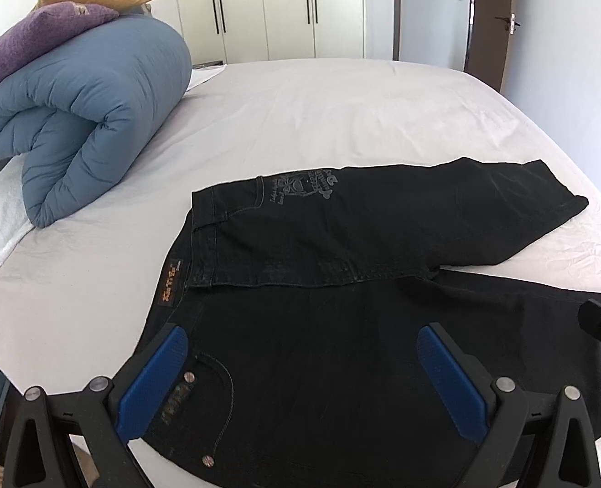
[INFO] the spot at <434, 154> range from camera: 0.530 m
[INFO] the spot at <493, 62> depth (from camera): 1.798 m
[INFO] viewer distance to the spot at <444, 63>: 2.782 m
